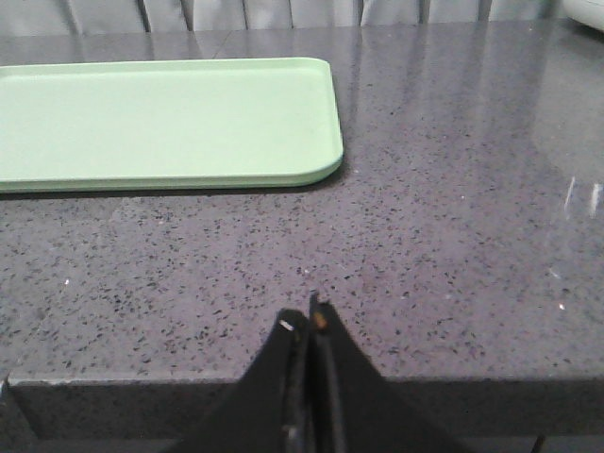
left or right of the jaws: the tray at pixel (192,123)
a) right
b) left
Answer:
b) left
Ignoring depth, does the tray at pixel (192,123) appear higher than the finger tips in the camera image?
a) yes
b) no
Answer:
a) yes
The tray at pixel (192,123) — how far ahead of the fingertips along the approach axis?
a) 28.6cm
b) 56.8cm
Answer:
a) 28.6cm
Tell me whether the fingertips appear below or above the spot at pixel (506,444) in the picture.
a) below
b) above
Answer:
b) above
